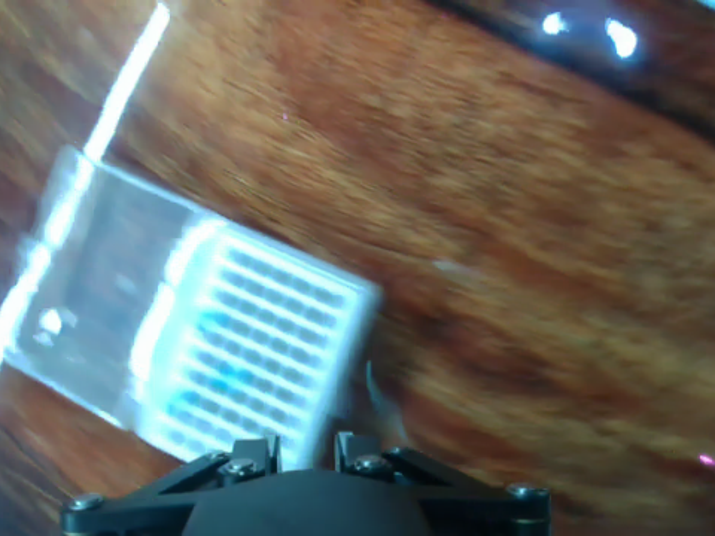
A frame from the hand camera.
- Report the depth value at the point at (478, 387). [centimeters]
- 37.3 cm
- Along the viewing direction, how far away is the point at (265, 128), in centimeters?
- 37.9 cm
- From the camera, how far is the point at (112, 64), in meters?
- 0.386 m
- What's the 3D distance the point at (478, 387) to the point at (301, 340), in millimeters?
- 110 mm
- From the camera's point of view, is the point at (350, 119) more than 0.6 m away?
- no
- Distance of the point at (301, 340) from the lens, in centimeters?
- 32.3 cm
